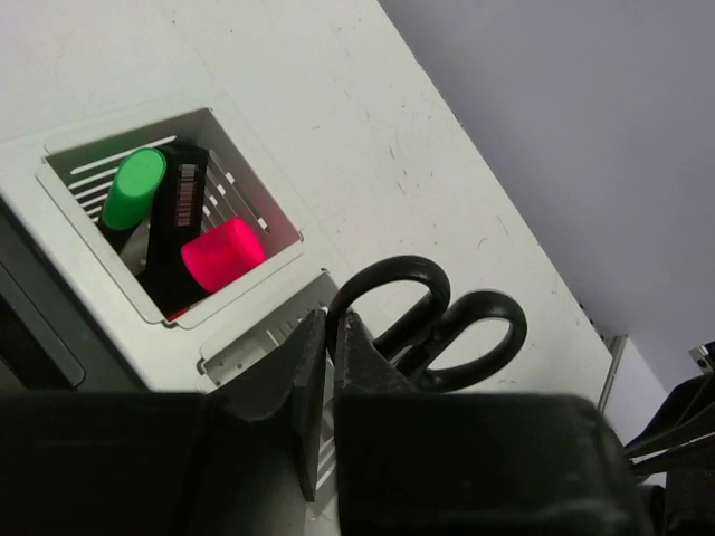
**Question:** how far is the hand from the black-handled scissors at the finger tips
In centimeters, please.
**Answer:** 3.2 cm, roughly.

**Question:** Check the distance from my fingertips to the green cap. In centimeters, please.
**Answer:** 9.8 cm in a straight line.

